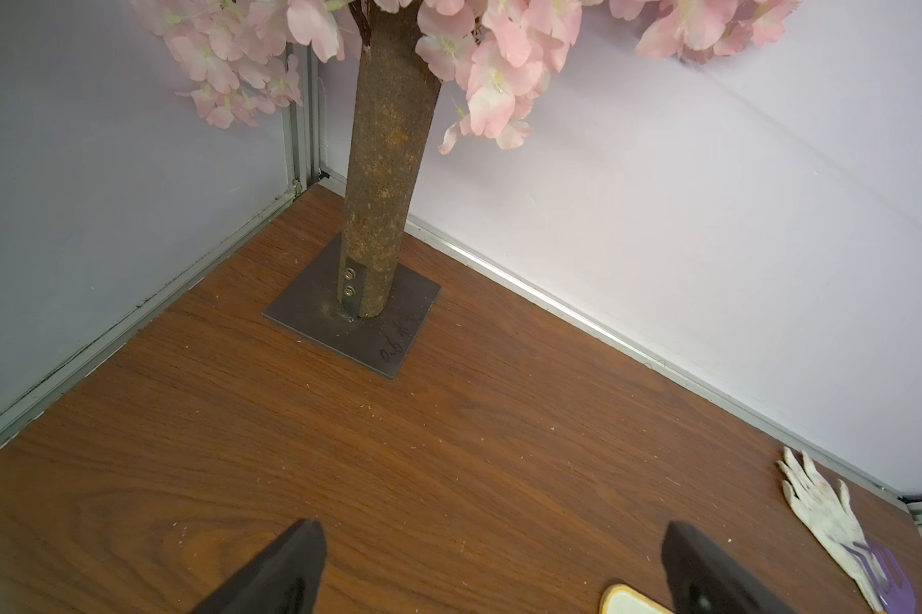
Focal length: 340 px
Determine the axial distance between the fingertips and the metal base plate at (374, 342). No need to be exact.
0.27 m from the fingertips.
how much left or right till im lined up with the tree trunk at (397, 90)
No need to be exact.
About 0.06 m to the left, I think.
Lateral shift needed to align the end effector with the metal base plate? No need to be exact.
My estimate is 0.13 m to the left.
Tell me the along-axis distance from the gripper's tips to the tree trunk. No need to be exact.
Looks like 0.19 m.
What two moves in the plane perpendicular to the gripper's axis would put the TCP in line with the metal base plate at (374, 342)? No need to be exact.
To center the metal base plate at (374, 342) on the tool axis, the gripper moves 0.13 m to the left and 0.09 m down.
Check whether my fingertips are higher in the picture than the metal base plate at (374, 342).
No.
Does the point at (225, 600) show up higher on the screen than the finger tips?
No.
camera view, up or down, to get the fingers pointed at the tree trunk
It has to go up to point at the tree trunk.
